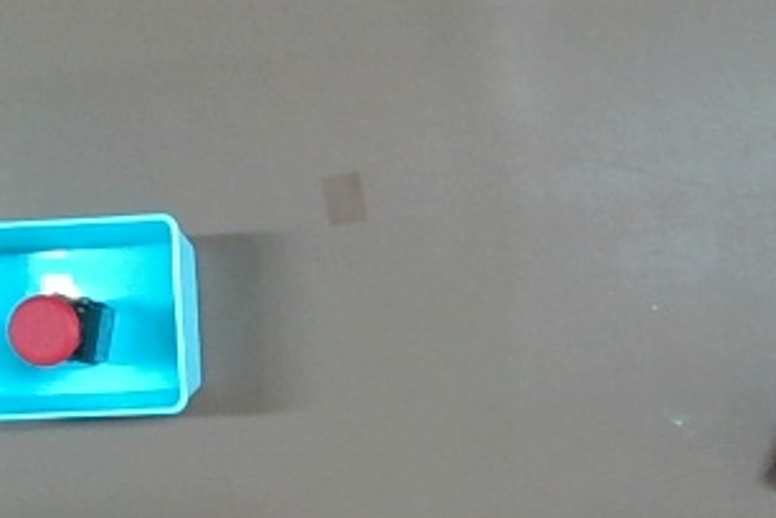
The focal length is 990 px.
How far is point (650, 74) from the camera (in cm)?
59.3
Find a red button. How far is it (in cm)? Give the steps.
Position in the image: (44, 326)
Opposite edges: (8, 330), (79, 330)
Size in the image = 79 - 8 = 71 px
True size ≈ 3.8 cm
Distance from the camera = focal length · true size / size in the image = 990 · 3.8 / 71 = 53.0 cm
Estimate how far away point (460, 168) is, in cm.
59.8
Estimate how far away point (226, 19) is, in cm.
59.5
